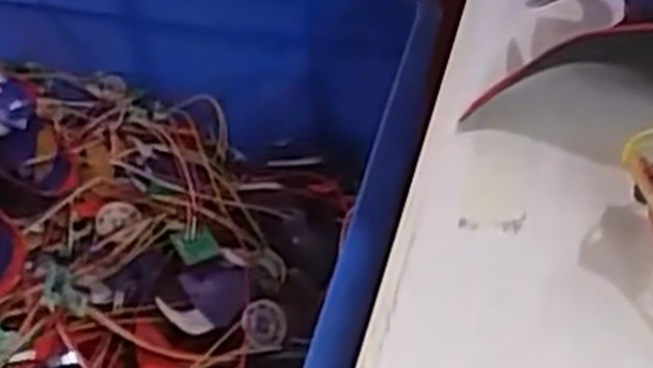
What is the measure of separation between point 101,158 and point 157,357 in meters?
0.140

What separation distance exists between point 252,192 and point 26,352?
6.22 inches

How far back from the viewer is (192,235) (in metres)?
0.612

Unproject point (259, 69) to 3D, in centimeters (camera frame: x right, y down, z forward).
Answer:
(-4.2, -7.2, 68.7)

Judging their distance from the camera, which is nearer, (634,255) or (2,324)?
(634,255)

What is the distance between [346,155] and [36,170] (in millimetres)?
182

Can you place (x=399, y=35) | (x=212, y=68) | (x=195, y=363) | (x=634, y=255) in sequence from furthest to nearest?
(x=212, y=68) > (x=399, y=35) > (x=195, y=363) > (x=634, y=255)

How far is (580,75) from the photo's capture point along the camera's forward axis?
35.2 centimetres

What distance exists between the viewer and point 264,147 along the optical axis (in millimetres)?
709

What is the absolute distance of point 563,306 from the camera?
30.1 cm

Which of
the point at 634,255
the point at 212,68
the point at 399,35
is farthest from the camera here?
the point at 212,68

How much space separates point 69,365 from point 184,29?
0.232 metres

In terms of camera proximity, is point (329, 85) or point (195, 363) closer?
point (195, 363)

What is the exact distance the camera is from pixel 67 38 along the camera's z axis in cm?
71.0

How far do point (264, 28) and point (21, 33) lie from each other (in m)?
0.165

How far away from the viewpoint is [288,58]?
26.76 inches

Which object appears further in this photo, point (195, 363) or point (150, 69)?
point (150, 69)

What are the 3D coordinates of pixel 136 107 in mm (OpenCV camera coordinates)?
(-123, -50, 707)

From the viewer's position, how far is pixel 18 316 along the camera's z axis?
1.949ft

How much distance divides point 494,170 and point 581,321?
0.192 ft

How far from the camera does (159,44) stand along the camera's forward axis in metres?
0.696

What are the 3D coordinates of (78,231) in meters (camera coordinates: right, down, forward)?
(-0.143, 0.028, 0.626)

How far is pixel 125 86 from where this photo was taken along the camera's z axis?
0.714 m
